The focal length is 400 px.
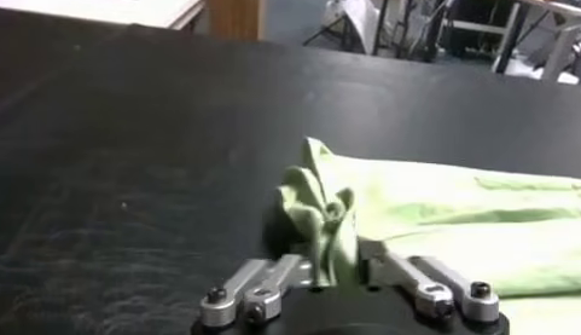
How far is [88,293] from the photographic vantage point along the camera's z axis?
0.636 feet

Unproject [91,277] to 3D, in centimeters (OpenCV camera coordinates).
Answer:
(-9.6, 5.3, 20.1)

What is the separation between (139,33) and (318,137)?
318 mm

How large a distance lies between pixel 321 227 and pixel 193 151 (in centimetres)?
12.2

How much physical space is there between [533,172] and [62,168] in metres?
0.37

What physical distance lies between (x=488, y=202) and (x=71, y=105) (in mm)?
341

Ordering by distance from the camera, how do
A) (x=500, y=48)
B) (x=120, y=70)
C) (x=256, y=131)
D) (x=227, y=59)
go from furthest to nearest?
(x=500, y=48), (x=227, y=59), (x=120, y=70), (x=256, y=131)

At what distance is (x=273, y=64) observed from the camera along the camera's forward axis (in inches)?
19.14

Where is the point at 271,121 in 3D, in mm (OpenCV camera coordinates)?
(-17, -42, 364)

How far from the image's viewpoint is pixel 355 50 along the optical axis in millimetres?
3318

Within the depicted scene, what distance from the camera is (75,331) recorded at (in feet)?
0.58

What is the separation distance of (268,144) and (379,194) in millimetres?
102

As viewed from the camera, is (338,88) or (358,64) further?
(358,64)

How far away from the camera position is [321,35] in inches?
142.08

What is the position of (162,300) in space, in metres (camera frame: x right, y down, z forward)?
(-0.060, 0.063, 0.194)

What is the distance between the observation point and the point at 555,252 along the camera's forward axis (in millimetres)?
233

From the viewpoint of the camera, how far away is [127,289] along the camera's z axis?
0.20 m

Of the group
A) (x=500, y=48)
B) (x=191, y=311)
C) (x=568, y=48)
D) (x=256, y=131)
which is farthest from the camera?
(x=500, y=48)

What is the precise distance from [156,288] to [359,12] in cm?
322.9

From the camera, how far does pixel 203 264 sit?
216mm

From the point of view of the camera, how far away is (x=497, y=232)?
0.820 feet

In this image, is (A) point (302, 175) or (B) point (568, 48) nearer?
(A) point (302, 175)

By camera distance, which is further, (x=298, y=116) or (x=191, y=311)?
(x=298, y=116)
